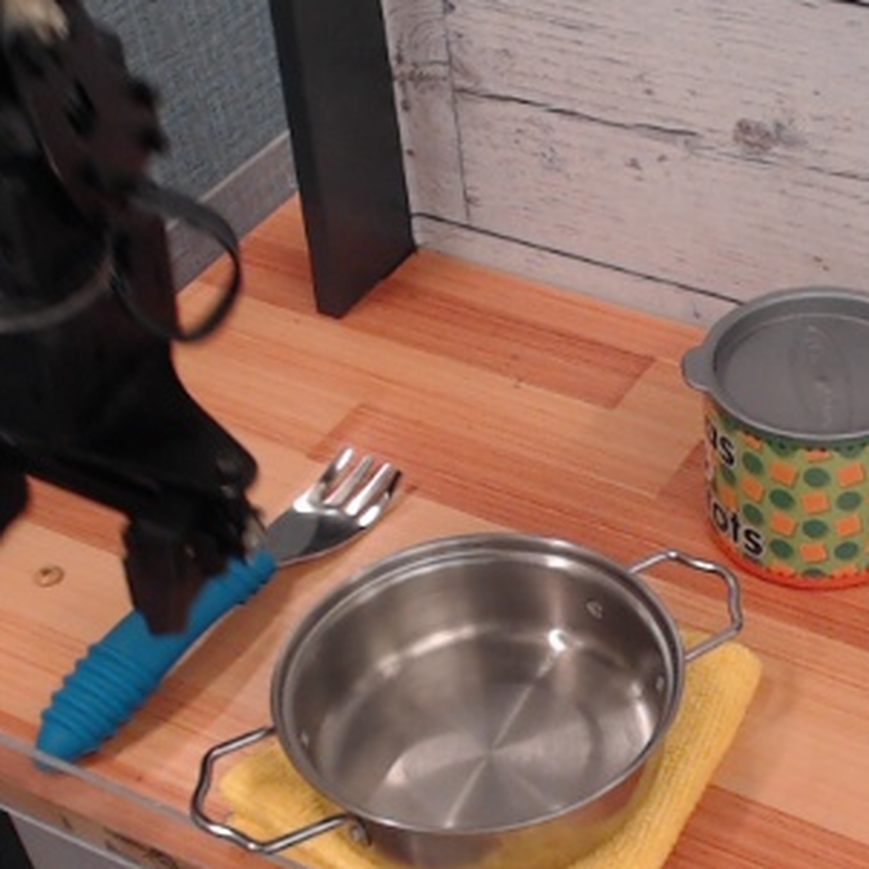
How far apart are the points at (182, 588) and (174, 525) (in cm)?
1.8
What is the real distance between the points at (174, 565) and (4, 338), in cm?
7.0
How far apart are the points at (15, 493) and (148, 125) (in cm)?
13.5
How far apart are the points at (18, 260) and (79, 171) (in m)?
0.025
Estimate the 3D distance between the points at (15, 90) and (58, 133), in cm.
1.4
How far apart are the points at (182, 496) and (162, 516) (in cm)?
0.7
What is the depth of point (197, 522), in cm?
39.5
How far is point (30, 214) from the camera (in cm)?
32.8
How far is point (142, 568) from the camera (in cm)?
40.5
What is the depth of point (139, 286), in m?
0.382
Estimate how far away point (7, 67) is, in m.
0.293
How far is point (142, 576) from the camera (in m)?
0.408
